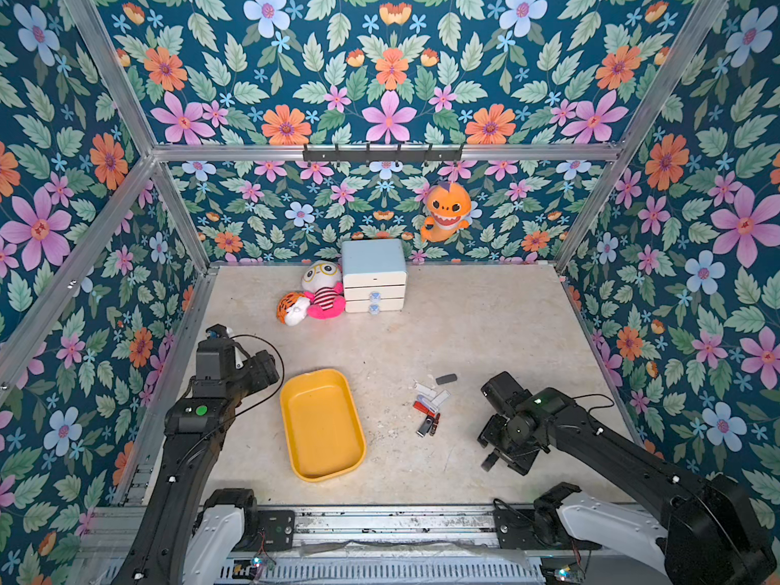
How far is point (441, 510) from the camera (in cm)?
78.1
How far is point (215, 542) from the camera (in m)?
0.556
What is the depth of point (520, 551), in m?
0.716
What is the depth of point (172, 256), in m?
1.100
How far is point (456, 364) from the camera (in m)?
1.002
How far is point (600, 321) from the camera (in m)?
1.075
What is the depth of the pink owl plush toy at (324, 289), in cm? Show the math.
Endpoints: (318, 259), (329, 319)
Physical size ≈ 18.5 cm
Apparent size = √((329 - 318)² + (319 - 259)²) = 61 px
Focal length ≈ 370 px
Distance from the camera = focal length · physical size / apparent size = 370 · 18.5 / 61 = 112.2 cm
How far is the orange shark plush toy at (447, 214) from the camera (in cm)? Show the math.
Endpoints: (426, 210), (468, 217)
Physical size ≈ 11.4 cm
Apparent size = √((468 - 426)² + (217 - 210)²) = 43 px
Distance from the camera = focal length · physical size / apparent size = 370 · 11.4 / 43 = 98.1 cm
